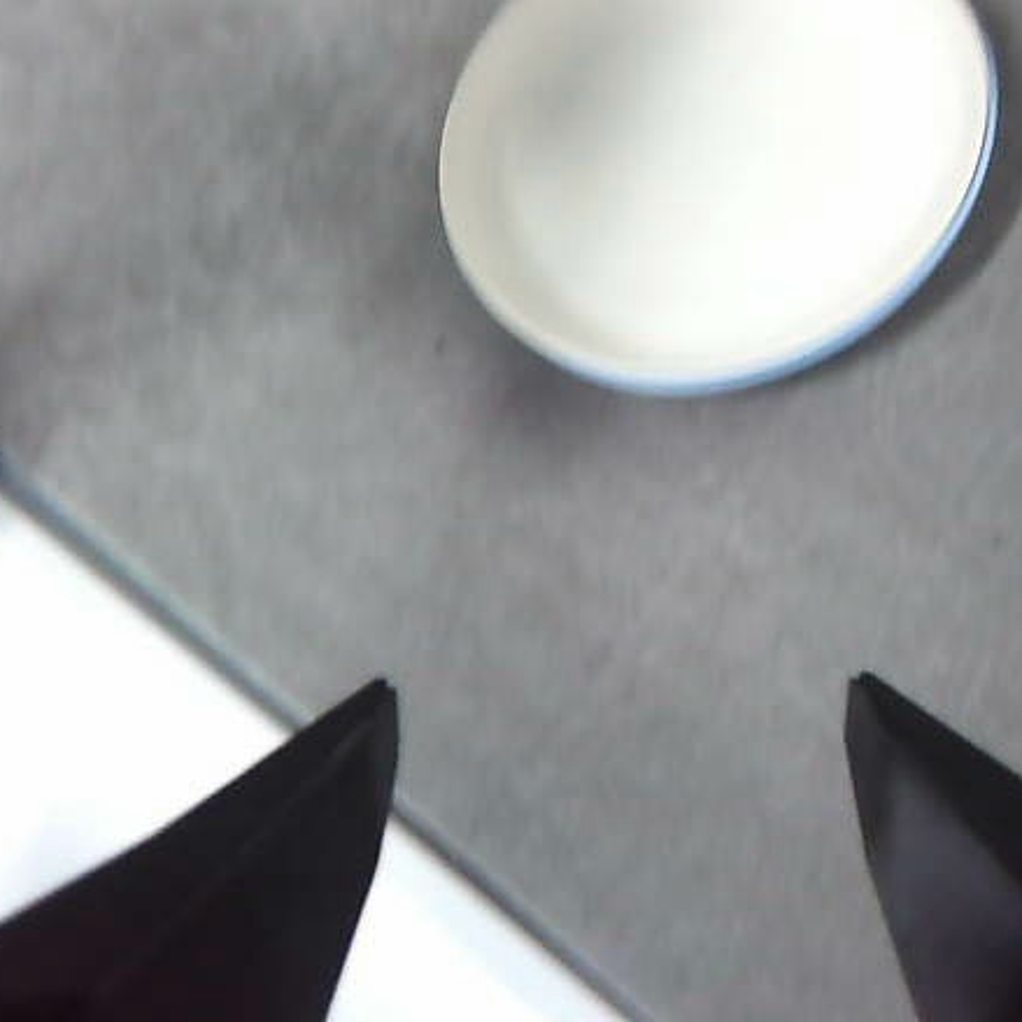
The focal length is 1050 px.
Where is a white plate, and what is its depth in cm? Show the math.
Pixel: (720, 126)
Edges: (443, 148), (988, 148)
Span in pixels = 988 - 443 = 545 px
Real span ~ 21.4 cm
Distance from the camera = focal length * real span / span in pixels = 1050 * 21.4 / 545 = 41.2 cm
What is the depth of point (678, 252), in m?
0.401
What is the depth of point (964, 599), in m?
0.330
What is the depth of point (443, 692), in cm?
38.3
